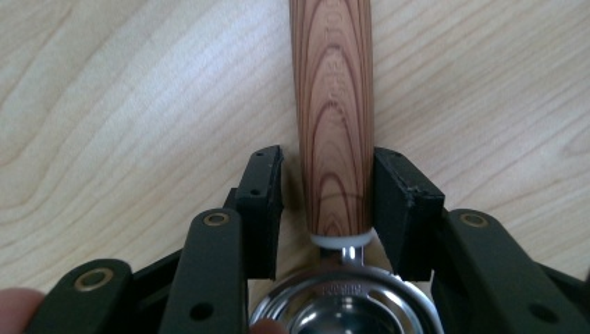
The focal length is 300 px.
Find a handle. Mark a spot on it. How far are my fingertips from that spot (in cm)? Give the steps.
Where the fingertips would meet: at (320, 187), depth ≈ 11.4 cm
Handle: at (330, 22), depth ≈ 7.5 cm
Ahead = object depth - fingertip depth = 7.5 - 11.4 = -3.9 cm
Right of the fingertips ≈ -0.1 cm
Down from the fingertips ≈ -4.3 cm
Total distance = √(ahead² + right² + down²) = √((-3.9)² + (-0.1)² + (-4.3)²) = 5.8 cm
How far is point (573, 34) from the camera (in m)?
0.098
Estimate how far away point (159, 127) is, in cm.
10.7
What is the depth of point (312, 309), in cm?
8.8
